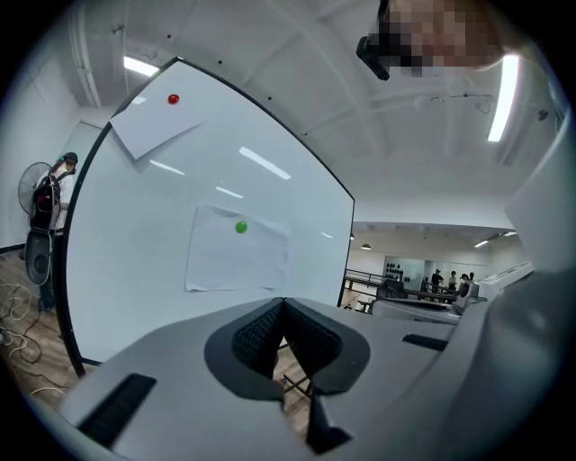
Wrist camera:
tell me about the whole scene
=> a gripper is pointed at a big whiteboard with sheets of paper on it, in a bright room with a white ceiling and strip lights. someone wearing a backpack stands near a fan on the left, and a few more people are far off on the right.
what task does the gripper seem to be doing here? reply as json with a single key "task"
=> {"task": "handling papers or magnets on a whiteboard"}
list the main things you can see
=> whiteboard, papers, magnets, gripper, fan, people, ceiling lights
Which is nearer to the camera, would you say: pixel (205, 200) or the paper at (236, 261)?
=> Looking at pixel (205, 200) and the paper at (236, 261), what sits nearer the lens is pixel (205, 200).
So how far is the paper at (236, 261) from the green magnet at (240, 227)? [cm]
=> Measured point to point, the paper at (236, 261) and the green magnet at (240, 227) are 9.3 centimeters apart.
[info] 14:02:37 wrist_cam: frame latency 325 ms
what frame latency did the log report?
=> the log reported a frame latency of 325 ms.
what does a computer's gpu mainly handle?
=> graphics and parallel calculations
